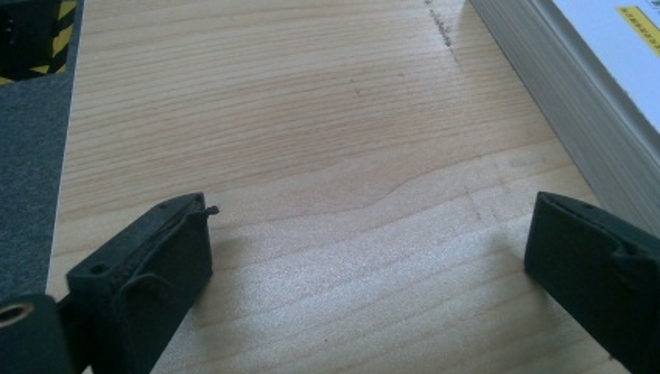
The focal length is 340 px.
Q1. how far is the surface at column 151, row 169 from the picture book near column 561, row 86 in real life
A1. around 140 mm

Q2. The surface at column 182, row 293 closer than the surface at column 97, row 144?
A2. yes

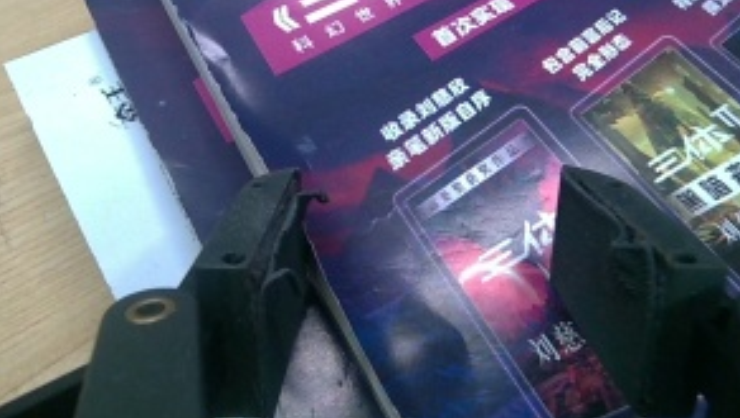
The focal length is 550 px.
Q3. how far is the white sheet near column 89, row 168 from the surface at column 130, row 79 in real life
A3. around 25 mm

